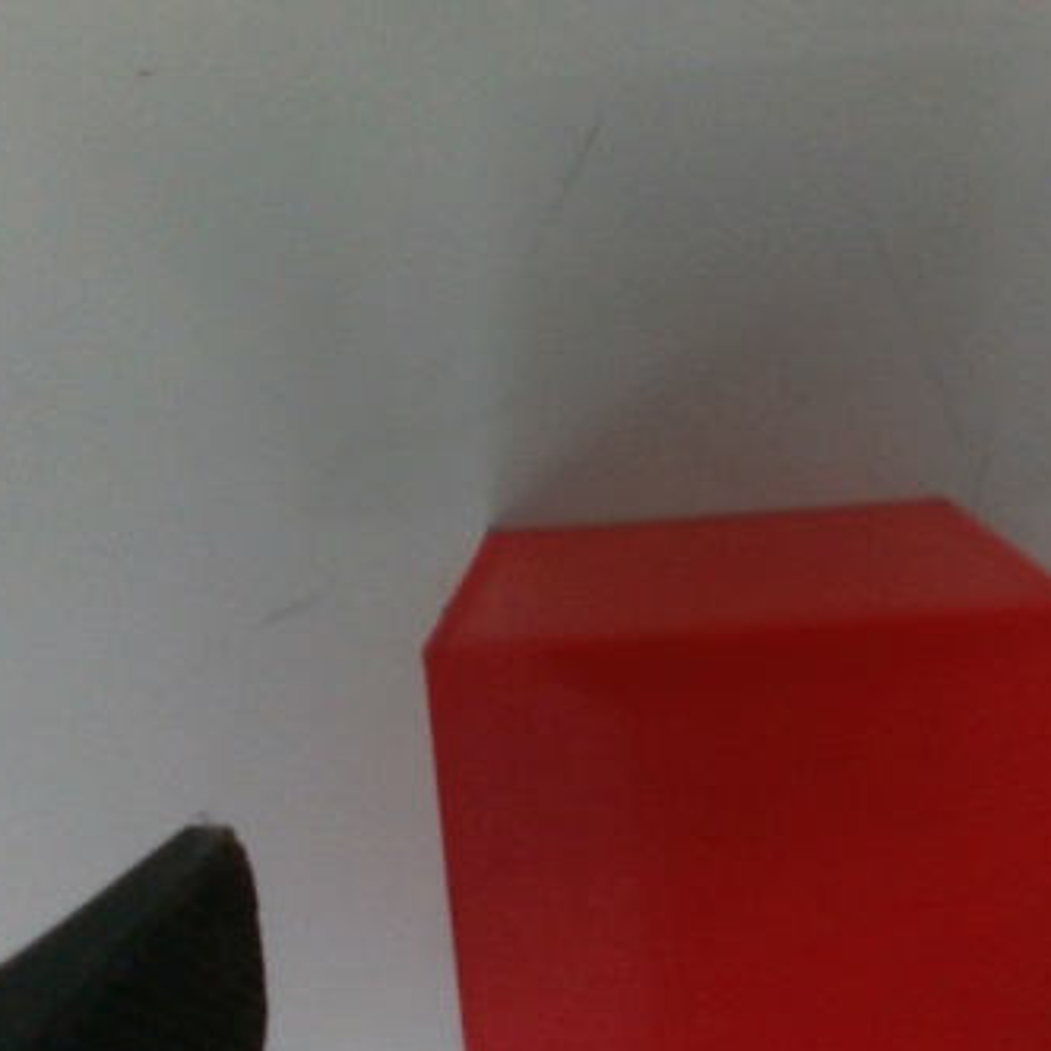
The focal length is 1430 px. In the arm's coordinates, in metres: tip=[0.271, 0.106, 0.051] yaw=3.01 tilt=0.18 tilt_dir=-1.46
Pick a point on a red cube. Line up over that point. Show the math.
Red cube: pixel (758, 805)
Where the gripper would land: (694, 949)
Error right in the image ≈ 0.005 m
Error up in the image ≈ 0.014 m
Image right, in the arm's axes = (cos(yaw), sin(yaw)) = (cos(3.01), sin(3.01)) = (-0.991, 0.131)
Image up, in the arm's axes = (-sin(yaw), cos(yaw)) = (-0.131, -0.991)
Move = error right × image right + error up × image up = 0.005 × (-0.991, 0.131) + 0.014 × (-0.131, -0.991) = (-0.007, -0.013) m
Target = tip + move = (0.271, 0.106) + (-0.007, -0.013) = (0.264, 0.093) m
Distance to move = √((-0.007)² + (-0.013)²) = 0.015 m
Lined up already (within 0.02 m)? 0.015 < 0.02, so yes
